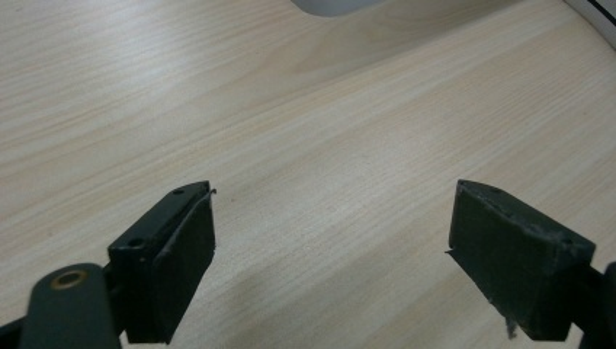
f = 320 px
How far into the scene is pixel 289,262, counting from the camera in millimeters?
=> Around 129mm
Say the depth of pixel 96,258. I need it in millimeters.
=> Around 126mm
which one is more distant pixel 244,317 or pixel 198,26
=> Pixel 198,26
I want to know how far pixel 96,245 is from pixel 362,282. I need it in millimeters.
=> Around 110mm
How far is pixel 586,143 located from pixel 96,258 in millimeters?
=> Around 244mm
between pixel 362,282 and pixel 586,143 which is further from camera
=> Pixel 586,143
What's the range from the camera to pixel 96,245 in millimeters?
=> Around 129mm
